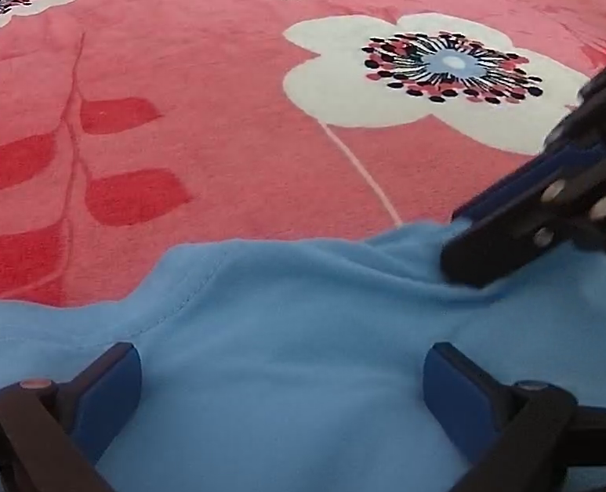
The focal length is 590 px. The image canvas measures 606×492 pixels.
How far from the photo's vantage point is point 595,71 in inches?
16.10

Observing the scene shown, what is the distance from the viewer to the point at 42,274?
202 millimetres

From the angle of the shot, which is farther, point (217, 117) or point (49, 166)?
point (217, 117)

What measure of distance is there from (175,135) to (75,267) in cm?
10.9

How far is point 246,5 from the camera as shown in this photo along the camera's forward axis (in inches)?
19.21

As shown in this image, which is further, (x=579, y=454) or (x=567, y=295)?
(x=567, y=295)

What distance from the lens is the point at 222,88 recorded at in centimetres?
34.3

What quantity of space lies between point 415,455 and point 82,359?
3.44 inches

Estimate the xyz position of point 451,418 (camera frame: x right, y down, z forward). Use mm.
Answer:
(34, 39, 126)

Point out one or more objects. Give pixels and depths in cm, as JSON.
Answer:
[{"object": "pink floral bedspread", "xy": [119, 60], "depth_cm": 37.8}, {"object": "light blue garment", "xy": [293, 334], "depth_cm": 15.6}]

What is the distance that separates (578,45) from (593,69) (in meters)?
0.070

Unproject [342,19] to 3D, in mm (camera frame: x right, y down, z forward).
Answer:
(33, -186, 460)

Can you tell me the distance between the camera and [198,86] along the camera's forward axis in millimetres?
345

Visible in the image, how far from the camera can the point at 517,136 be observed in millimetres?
302

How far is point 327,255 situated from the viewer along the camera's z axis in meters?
0.171

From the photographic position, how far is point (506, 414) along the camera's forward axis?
10.3cm

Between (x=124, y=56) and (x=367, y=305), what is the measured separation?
304 mm

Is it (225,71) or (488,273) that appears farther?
(225,71)
